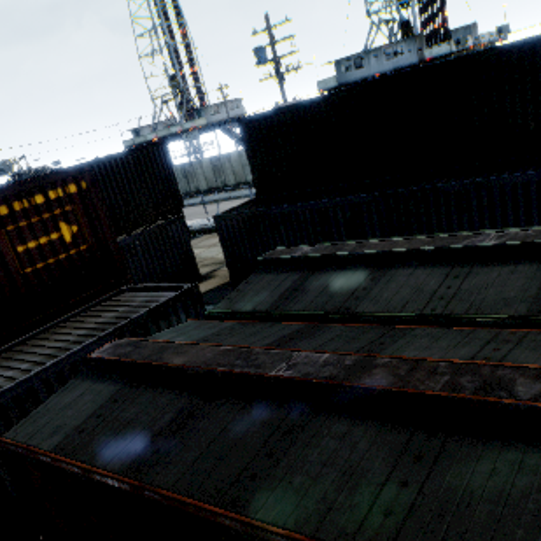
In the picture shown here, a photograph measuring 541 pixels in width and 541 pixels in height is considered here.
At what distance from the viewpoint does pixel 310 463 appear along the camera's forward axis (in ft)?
13.3

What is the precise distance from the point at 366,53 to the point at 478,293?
43.3 meters

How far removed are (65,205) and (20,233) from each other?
4.30 ft

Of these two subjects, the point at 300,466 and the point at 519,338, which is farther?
the point at 519,338

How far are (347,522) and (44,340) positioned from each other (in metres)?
9.81

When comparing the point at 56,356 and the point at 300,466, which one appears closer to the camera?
the point at 300,466

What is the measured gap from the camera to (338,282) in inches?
314

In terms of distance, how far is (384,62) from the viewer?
1797 inches

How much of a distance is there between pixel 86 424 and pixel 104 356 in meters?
1.20

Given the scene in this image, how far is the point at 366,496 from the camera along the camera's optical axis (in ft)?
11.8

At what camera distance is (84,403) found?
6.08 metres

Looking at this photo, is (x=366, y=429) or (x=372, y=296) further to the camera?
(x=372, y=296)

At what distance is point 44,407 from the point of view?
20.8ft

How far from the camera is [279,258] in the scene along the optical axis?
9.20 meters

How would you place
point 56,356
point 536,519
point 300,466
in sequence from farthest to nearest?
point 56,356
point 300,466
point 536,519

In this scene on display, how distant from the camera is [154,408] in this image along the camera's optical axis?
18.0 feet

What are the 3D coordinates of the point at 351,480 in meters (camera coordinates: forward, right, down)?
(3.76, 0.56, 1.48)

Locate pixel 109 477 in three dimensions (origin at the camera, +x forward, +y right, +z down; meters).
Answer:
(4.74, -1.45, 1.86)

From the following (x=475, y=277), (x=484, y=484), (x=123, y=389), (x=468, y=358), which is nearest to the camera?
(x=484, y=484)

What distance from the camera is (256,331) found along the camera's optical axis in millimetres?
7068

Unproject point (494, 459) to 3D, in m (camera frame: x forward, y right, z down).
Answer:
(3.54, 1.45, 1.24)

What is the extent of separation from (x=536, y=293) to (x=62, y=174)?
10.5m

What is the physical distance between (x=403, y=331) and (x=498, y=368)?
1.86 metres
